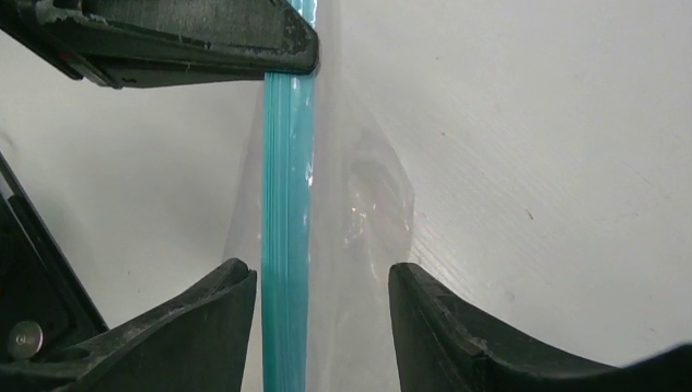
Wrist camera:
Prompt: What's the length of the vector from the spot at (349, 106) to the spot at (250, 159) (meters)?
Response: 0.093 m

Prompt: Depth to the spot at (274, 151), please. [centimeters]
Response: 13.9 cm

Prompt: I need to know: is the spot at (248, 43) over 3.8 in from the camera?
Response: yes

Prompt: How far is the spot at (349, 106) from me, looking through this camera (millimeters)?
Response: 396 mm

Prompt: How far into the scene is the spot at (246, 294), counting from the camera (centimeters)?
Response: 13.4 cm

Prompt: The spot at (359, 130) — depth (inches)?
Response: 15.3 in

